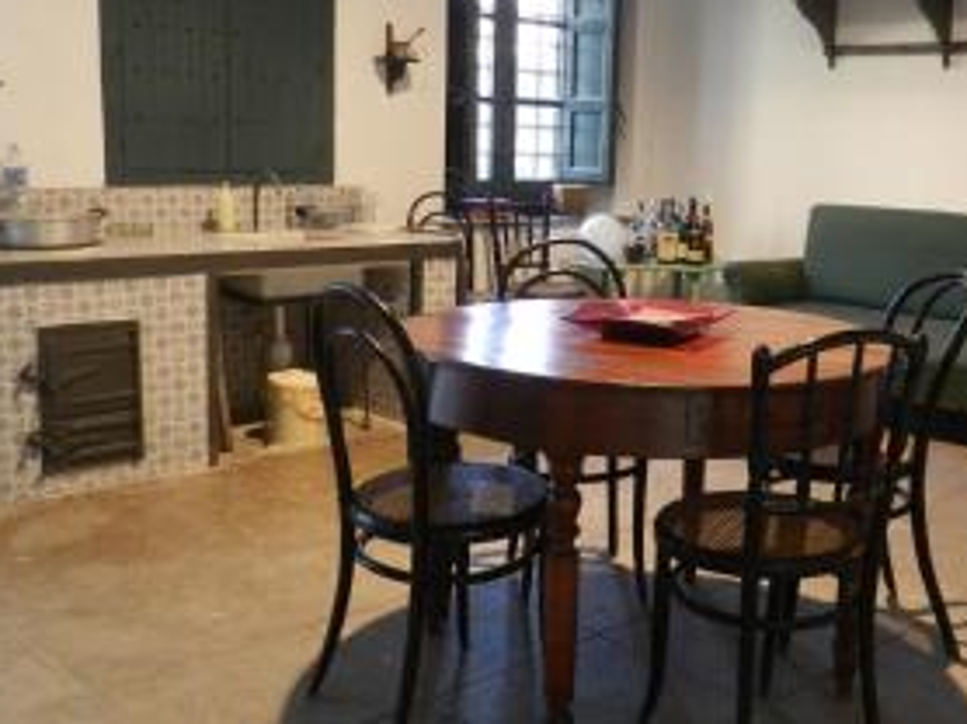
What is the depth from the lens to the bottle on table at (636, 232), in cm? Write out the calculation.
Edges: (633, 203), (640, 263)
Physical size across the view ≈ 29.0 cm
Apparent size = sqrt((640 - 633)^2 + (263 - 203)^2) = 60 px
Focal length ≈ 1190 px
Depth = focal length * physical size / apparent size = 1190 * 29.0 / 60 = 575.2 cm
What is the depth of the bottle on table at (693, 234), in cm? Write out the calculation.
Edges: (696, 197), (694, 262)
Physical size across the view ≈ 30.2 cm
Apparent size = sqrt((696 - 694)^2 + (262 - 197)^2) = 65 px
Depth = focal length * physical size / apparent size = 1190 * 30.2 / 65 = 552.9 cm
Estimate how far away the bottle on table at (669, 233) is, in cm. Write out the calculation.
Edges: (670, 197), (666, 262)
Physical size across the view ≈ 30.2 cm
Apparent size = sqrt((670 - 666)^2 + (262 - 197)^2) = 65 px
Depth = focal length * physical size / apparent size = 1190 * 30.2 / 65 = 552.9 cm
